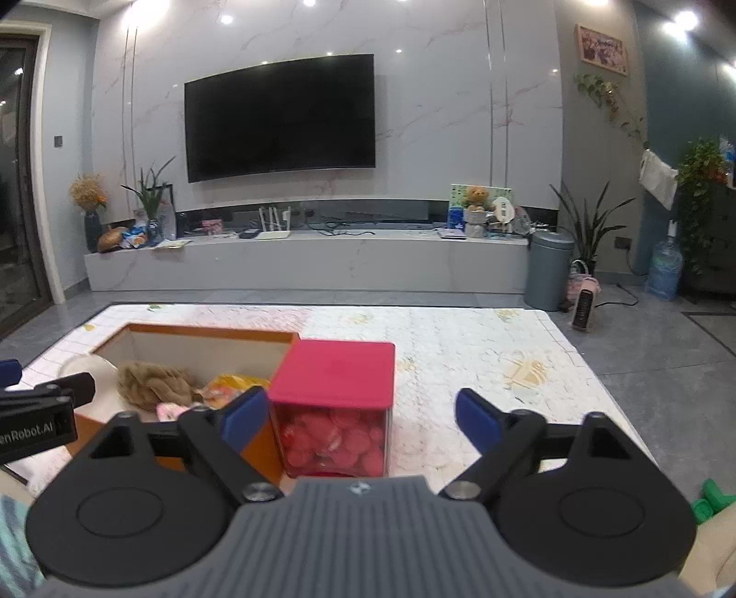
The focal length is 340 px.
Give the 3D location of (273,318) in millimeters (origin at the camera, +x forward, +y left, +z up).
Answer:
(699, 195, -16)

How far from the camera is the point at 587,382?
461 millimetres

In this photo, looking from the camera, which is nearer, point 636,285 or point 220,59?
point 220,59

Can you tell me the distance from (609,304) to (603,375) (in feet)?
2.83

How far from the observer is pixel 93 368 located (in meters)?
0.30

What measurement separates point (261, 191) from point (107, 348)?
1.75 m

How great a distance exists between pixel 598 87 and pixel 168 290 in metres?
3.08

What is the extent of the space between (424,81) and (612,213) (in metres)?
1.48

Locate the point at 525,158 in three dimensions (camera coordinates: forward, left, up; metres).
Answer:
(1.755, -0.942, 0.910)

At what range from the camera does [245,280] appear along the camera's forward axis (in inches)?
75.41

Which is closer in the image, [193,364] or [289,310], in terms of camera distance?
[193,364]

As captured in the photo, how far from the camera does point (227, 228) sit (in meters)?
2.03

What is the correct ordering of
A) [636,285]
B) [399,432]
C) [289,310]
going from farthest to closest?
[636,285] → [289,310] → [399,432]

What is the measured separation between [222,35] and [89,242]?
1685 mm

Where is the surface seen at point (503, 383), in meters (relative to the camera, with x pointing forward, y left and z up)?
(0.482, -0.206, -0.110)

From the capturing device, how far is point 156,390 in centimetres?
31.2

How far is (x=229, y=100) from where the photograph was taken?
159.4 cm

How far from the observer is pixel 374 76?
1.60 metres

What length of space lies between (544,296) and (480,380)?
1.40 metres

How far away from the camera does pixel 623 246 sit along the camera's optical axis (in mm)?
1904

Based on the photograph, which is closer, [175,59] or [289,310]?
[289,310]

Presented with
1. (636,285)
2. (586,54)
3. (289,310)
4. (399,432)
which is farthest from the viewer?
(636,285)

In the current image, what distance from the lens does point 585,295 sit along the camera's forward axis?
1364 millimetres
